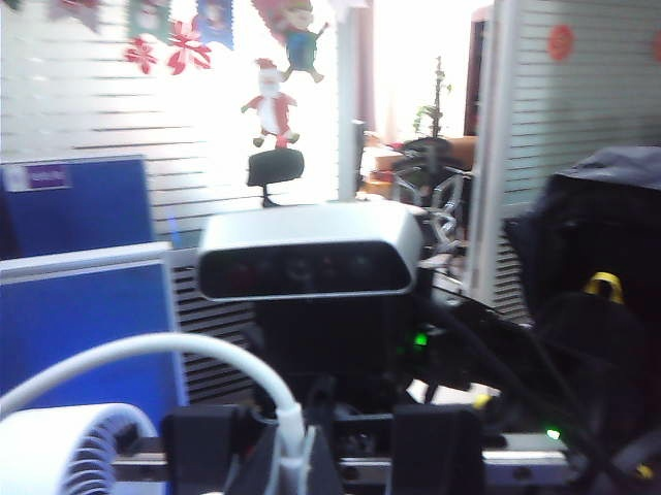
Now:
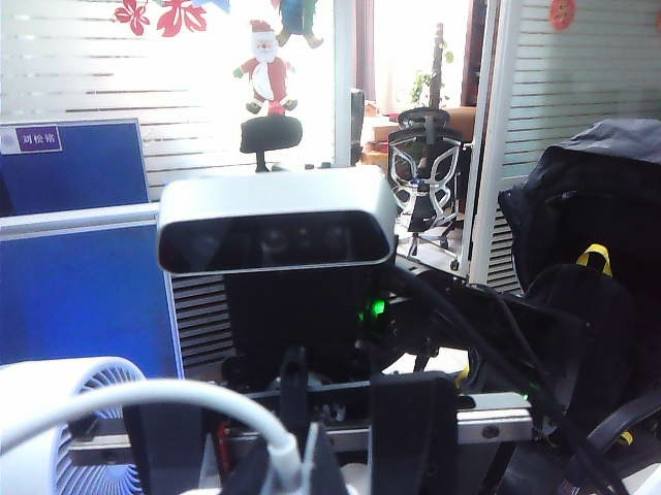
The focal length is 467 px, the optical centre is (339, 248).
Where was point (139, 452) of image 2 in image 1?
moved
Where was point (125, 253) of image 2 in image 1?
[131, 292]
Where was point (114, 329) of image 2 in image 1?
[119, 370]
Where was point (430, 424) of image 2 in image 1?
moved
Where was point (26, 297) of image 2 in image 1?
[32, 339]
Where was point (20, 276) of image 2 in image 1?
[26, 319]
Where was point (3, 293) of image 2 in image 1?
[9, 335]
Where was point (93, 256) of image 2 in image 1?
[100, 296]
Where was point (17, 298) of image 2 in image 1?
[23, 340]
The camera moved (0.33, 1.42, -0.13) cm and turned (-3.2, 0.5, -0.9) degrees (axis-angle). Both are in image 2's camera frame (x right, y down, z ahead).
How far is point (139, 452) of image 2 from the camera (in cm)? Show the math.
In image 1: it moved, so can't triangulate
Depth by eye ≈ 15.4 cm
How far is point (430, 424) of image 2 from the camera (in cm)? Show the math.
In image 1: it moved, so can't triangulate
Depth by eye ≈ 15.7 cm
